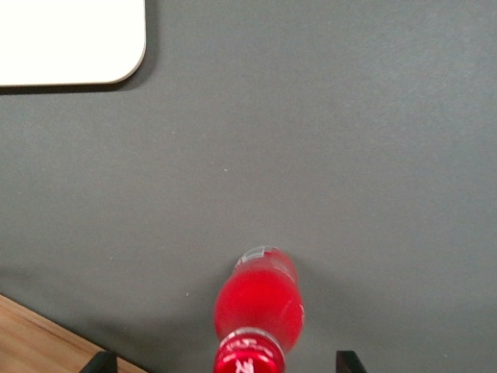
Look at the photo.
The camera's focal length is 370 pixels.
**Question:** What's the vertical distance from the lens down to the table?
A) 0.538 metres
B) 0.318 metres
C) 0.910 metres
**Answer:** B)

